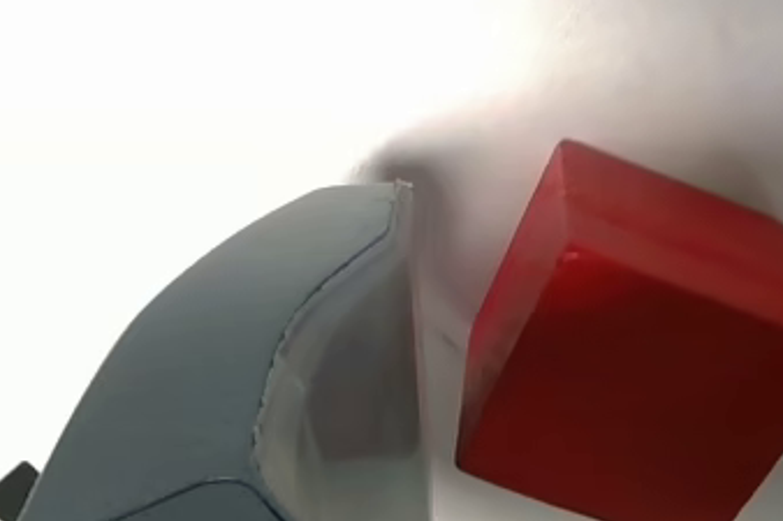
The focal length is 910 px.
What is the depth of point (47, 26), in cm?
14.8
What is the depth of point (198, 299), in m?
0.10
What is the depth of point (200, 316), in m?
0.09
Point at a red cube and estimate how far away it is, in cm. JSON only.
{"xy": [661, 339], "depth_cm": 11.6}
